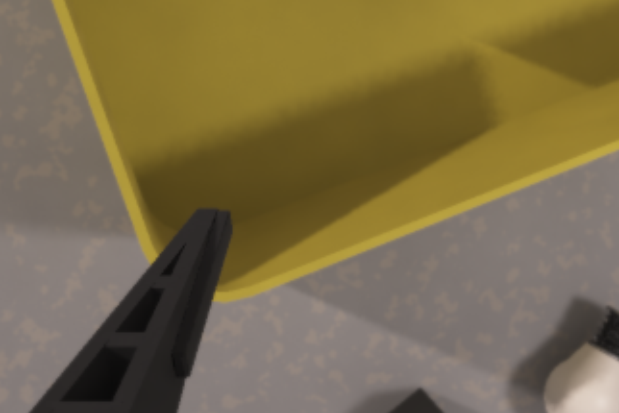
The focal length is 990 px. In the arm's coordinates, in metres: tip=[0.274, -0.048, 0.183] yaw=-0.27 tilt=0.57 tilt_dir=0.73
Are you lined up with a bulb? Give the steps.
Bulb: at (593, 381)
Spot straight below the gripper: (264, 117)
Offset right in the picture ≈ 0.119 m
Offset up in the picture ≈ -0.102 m
Picture right, in the arm's axes = (cos(yaw), sin(yaw)) = (cos(-0.27), sin(-0.27)) = (0.964, -0.267)
Picture up, in the arm's axes = (-sin(yaw), cos(yaw)) = (0.267, 0.964)
Move = offset right * picture right + offset up * picture up = 0.119 * (0.964, -0.267) + (-0.102) * (0.267, 0.964) = (0.087, -0.130) m
Target = tip + move = (0.274, -0.048) + (0.087, -0.130) = (0.361, -0.178) m
Distance to move = sqrt(0.087^2 + (-0.130)^2) = 0.156 m
Lined up (within 0.02 m)? 0.156 >= 0.02, so no
